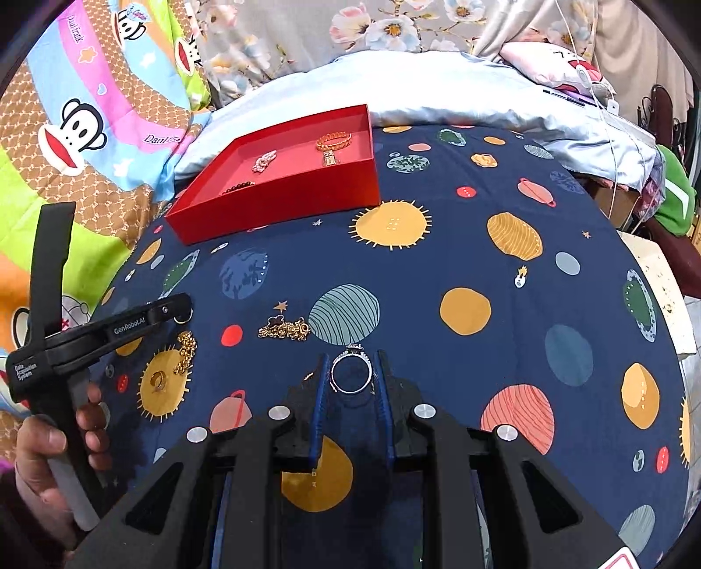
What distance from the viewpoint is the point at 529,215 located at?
0.206 meters

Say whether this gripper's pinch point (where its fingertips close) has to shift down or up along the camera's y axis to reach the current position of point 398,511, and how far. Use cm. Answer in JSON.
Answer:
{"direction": "down", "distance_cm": 7.2}

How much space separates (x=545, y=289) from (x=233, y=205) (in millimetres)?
283

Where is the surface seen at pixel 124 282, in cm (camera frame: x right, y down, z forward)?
(-31.9, -1.7, 28.2)

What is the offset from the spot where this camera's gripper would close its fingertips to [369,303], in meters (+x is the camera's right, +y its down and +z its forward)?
(0.011, -0.031, 0.054)

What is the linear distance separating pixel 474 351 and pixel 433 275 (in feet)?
0.208

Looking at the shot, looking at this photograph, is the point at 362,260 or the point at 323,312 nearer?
the point at 323,312

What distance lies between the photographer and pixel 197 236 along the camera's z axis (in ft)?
0.897

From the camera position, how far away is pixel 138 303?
0.243 m

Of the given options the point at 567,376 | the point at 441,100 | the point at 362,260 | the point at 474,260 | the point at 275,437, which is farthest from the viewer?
the point at 441,100

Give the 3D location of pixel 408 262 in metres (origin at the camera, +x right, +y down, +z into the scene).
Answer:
(0.042, -0.024, 0.198)

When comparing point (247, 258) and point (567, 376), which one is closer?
point (567, 376)

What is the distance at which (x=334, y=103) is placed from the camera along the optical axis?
0.434 m

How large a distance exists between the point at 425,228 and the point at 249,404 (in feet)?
0.617

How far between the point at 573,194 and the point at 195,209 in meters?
0.419

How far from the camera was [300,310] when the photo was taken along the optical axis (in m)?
0.192

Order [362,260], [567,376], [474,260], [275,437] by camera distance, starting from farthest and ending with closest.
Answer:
[362,260], [474,260], [567,376], [275,437]

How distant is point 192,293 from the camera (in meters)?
0.226

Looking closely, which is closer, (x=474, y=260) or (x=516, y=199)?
(x=474, y=260)

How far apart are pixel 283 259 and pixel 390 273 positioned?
0.094 meters

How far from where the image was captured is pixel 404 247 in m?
0.207

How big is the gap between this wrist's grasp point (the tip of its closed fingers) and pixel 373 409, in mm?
30

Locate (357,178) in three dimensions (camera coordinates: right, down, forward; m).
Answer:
(0.005, -0.101, 0.222)

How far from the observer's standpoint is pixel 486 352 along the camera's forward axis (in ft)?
0.473

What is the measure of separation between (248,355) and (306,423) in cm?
11.8

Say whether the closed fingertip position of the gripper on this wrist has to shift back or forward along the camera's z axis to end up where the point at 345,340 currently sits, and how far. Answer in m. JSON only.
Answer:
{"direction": "forward", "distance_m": 0.040}

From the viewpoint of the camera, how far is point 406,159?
0.300 meters
